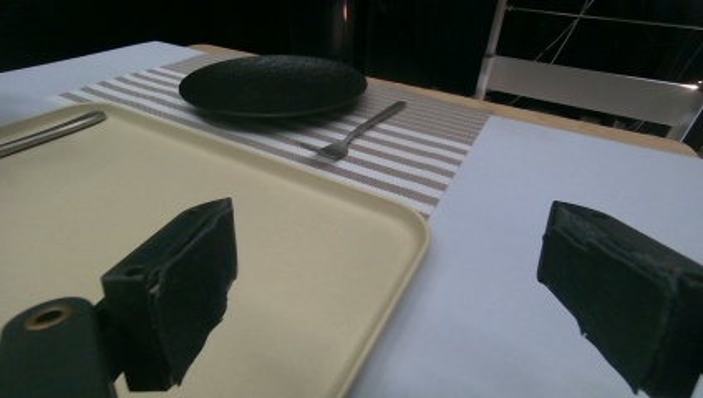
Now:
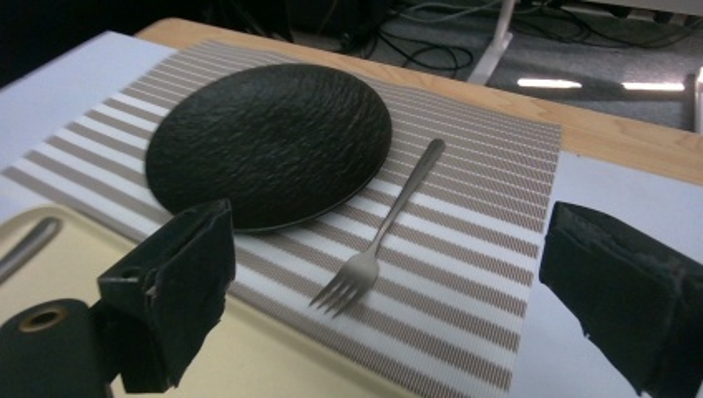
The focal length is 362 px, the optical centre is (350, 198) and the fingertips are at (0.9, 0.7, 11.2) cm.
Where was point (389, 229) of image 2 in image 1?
[357, 136]
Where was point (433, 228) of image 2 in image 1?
[389, 138]
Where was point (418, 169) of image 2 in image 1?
[383, 113]
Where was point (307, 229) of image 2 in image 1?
[295, 132]
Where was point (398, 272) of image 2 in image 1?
[361, 155]
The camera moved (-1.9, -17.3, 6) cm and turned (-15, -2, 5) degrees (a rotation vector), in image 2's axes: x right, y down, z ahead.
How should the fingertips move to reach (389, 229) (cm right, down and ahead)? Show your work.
Same point in image 1: (357, 136)
Lens distortion: small
Without the rotation = (357, 136) rotated by (15, 2, -5) degrees = (361, 30)
Shift in y = 30 - 229 = -199 px
Pixels from centre = 30 - 198 = -168 px
Depth = (focal length · move down - pixels from centre · move ahead) / shift = (362 · (-17.3) - (-168) · 6) / (-199) = (-6262.6 - (-1008)) / (-199) = -5254.6 / (-199) = 26.4 cm
Right of the camera = (x - centre x) · depth / focal length = (389 - 350) · 26.4 / 362 = 2.8 cm
Down from the camera = (y - centre y) · depth / focal length = (229 - 198) · 26.4 / 362 = 2.3 cm
From the fingertips = (right, down, depth) - fingertips = (2.8, 2.3, 26.4) - (0.9, 0.7, 11.2) = (1.9, 1.6, 15.2) cm
If I closed now, would that point be between the fingertips? no
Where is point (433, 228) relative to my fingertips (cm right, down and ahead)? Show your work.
Same point in image 1: (389, 138)
Lens distortion: small
Without the rotation = (389, 138) rotated by (15, 2, -5) degrees = (395, 29)
Shift in y = 29 - 228 = -199 px
Pixels from centre = 29 - 198 = -169 px
Depth = (focal length · move down - pixels from centre · move ahead) / shift = (362 · (-17.3) - (-169) · 6) / (-199) = (-6262.6 - (-1014)) / (-199) = -5248.6 / (-199) = 26.4 cm
Right of the camera = (x - centre x) · depth / focal length = (433 - 350) · 26.4 / 362 = 6.1 cm
Down from the camera = (y - centre y) · depth / focal length = (228 - 198) · 26.4 / 362 = 2.2 cm
From the fingertips = (right, down, depth) - fingertips = (6.1, 2.2, 26.4) - (0.9, 0.7, 11.2) = (5.2, 1.5, 15.2) cm
If I closed now, would that point be between the fingertips? no
